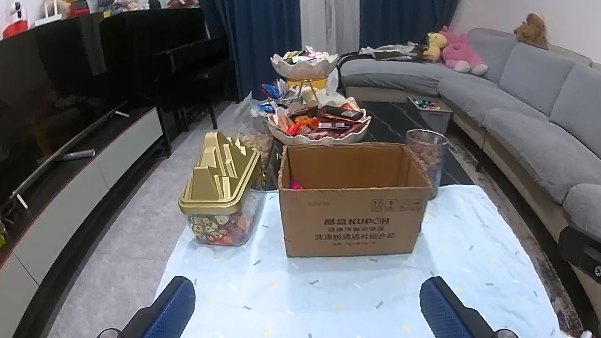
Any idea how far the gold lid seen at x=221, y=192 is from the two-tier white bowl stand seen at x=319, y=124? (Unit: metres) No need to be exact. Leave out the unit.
0.33

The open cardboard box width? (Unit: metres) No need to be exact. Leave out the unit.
0.24

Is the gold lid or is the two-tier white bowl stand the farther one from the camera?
two-tier white bowl stand

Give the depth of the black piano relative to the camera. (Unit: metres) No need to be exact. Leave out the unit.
1.59

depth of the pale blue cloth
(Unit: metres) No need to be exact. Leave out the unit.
0.38

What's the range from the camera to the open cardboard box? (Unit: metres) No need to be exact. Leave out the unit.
0.41

